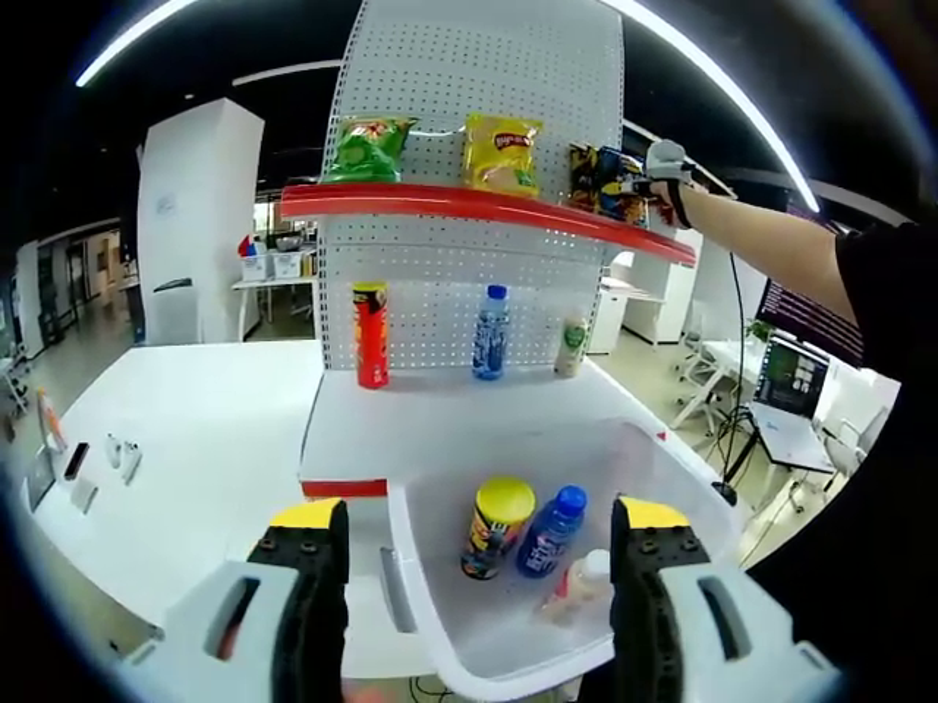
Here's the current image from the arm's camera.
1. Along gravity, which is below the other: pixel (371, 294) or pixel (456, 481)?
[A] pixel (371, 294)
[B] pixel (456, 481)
B
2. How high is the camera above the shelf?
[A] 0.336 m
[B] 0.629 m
A
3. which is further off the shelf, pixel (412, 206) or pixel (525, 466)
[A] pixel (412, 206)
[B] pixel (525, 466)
A
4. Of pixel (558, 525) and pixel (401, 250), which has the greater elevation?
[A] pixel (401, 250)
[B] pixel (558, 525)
A
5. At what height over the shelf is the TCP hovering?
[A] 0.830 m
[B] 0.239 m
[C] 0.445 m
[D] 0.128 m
B
